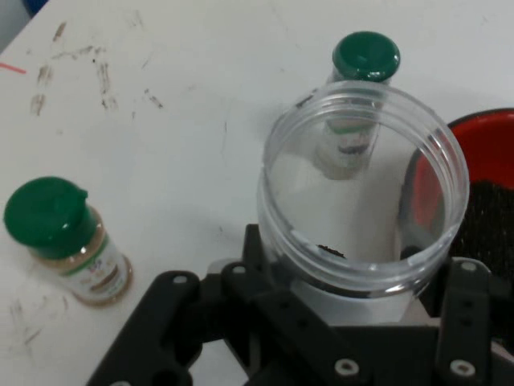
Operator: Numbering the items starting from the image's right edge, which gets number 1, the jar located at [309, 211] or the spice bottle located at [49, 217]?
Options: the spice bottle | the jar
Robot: the jar
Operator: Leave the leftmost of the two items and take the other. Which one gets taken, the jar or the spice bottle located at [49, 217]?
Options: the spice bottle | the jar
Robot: the jar
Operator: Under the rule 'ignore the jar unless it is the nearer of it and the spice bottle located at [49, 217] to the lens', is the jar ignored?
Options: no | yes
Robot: yes
